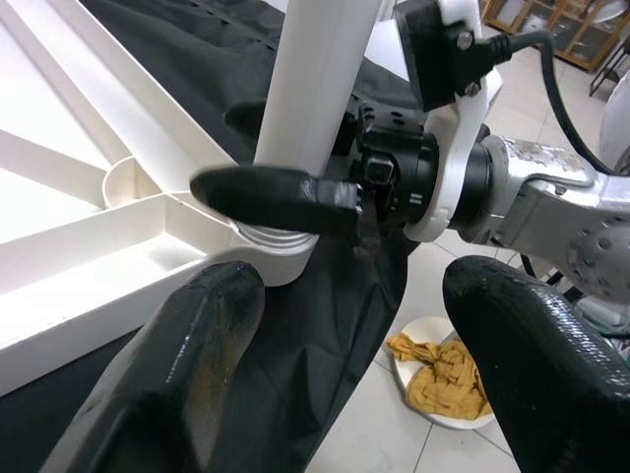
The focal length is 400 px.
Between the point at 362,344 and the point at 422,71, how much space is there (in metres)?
0.18

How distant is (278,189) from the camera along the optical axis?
0.585 feet

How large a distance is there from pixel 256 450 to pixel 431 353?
86.5 centimetres

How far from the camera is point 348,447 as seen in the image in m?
0.85

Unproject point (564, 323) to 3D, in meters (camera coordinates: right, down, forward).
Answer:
(0.041, 0.015, 0.066)

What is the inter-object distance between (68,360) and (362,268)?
0.633 ft

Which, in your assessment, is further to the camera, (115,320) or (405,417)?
(405,417)

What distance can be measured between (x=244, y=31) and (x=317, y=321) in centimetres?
39.7

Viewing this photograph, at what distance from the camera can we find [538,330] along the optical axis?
6.7cm

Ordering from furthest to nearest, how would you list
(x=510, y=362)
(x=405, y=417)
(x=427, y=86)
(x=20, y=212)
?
1. (x=405, y=417)
2. (x=20, y=212)
3. (x=427, y=86)
4. (x=510, y=362)

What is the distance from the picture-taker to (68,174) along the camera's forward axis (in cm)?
24.2

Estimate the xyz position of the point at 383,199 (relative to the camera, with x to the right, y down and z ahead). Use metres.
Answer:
(0.032, -0.018, 0.196)

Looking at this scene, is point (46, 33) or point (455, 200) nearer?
point (455, 200)

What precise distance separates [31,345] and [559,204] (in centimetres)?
24.2

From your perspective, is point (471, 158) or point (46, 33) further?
point (46, 33)

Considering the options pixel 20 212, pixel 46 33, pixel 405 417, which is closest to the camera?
pixel 20 212

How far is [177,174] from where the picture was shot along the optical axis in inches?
11.38

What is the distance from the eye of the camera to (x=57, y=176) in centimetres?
24.3

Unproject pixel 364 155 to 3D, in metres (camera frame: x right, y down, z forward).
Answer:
(0.022, -0.038, 0.191)

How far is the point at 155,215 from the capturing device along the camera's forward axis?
234 mm

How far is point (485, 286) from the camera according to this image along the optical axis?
83 mm

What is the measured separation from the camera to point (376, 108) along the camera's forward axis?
0.21 meters

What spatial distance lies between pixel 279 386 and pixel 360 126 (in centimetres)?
14.8
